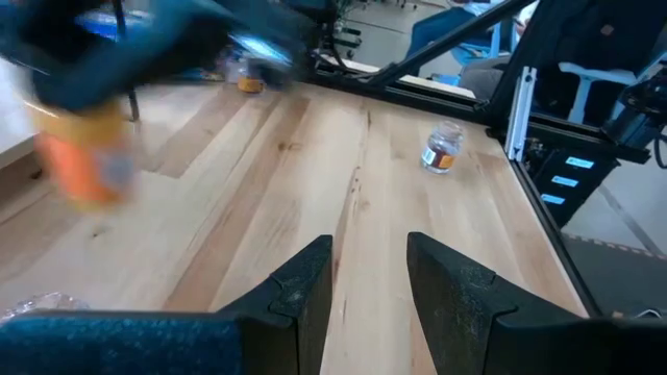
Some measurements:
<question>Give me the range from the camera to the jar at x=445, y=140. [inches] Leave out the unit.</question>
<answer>16.7</answer>
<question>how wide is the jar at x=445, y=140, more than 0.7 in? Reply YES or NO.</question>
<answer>YES</answer>
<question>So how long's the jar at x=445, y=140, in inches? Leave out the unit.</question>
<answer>2.7</answer>
